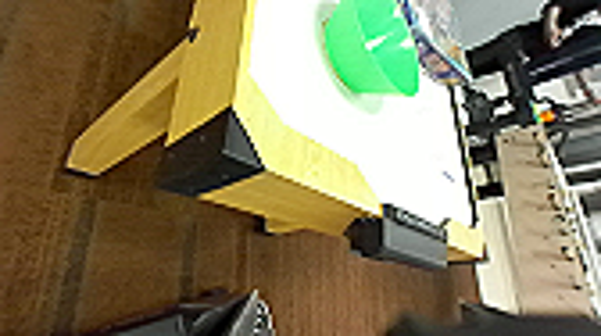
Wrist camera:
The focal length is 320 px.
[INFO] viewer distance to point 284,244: 54.9 inches
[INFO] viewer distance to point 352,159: 18.8 inches
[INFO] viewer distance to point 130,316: 35.6 inches
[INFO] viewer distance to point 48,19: 37.3 inches
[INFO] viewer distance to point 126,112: 24.6 inches
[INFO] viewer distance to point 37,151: 33.2 inches
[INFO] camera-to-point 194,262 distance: 42.3 inches
